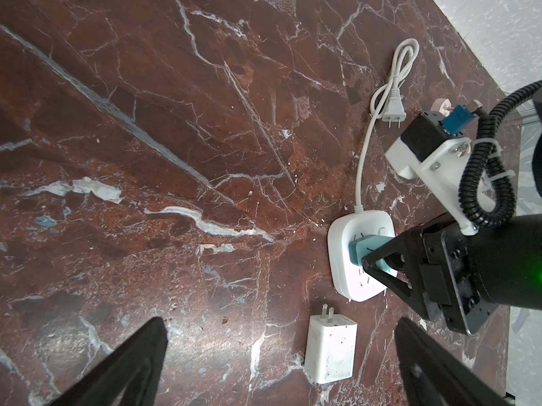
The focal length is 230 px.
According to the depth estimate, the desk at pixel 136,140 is 20.0 cm from the camera.
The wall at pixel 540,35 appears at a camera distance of 45.4 cm.
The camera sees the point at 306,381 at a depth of 27.1 cm.
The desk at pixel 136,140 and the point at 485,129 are 26.3 cm apart.
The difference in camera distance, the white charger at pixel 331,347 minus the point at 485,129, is 10.4 cm.
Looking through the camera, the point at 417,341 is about 7.8 cm away.
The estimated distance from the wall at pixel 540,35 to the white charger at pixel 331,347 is 73.5 cm.
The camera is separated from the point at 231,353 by 23.2 cm.
